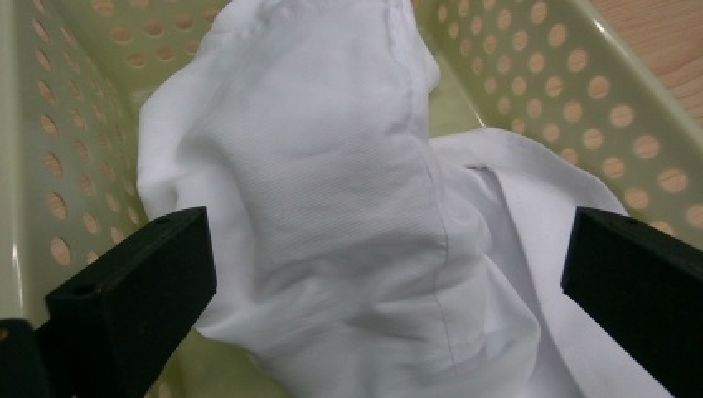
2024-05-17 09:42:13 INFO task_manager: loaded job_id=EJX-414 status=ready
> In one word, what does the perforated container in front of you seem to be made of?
Plastic
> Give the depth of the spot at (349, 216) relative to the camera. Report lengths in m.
0.115
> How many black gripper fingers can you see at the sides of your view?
Two fingers
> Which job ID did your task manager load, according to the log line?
The job ID loaded was EJX-414.
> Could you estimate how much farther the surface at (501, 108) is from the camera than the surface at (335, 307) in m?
0.073
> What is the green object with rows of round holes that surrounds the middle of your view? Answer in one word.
Basket
